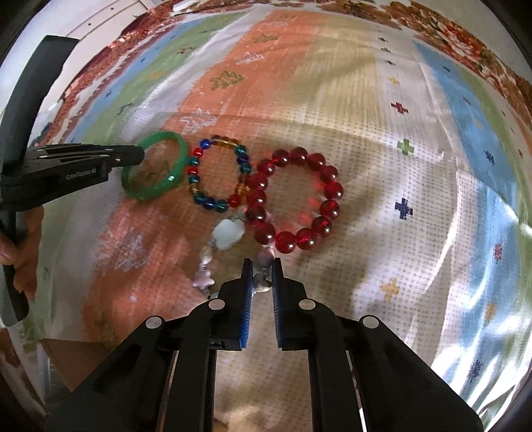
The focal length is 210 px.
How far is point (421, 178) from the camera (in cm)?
12.5
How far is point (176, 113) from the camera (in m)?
0.18
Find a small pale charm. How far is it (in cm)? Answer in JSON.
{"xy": [228, 233], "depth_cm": 13.0}
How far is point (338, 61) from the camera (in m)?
0.19
